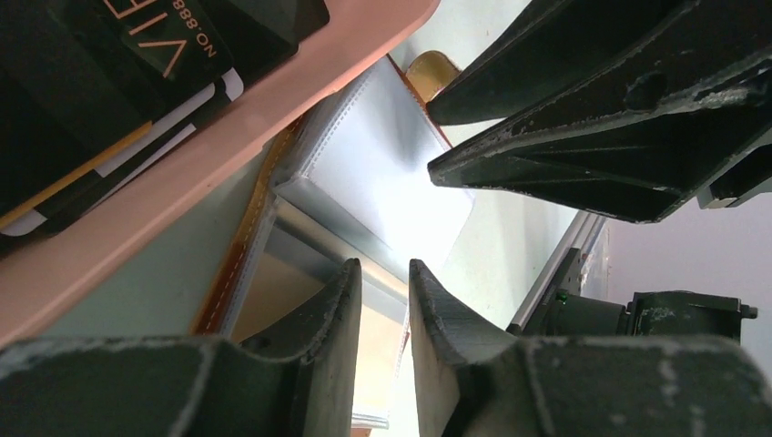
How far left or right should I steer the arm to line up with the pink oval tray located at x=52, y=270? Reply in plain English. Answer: The side offset from the fingertips to the pink oval tray located at x=52, y=270 works out to 5.5 centimetres left.
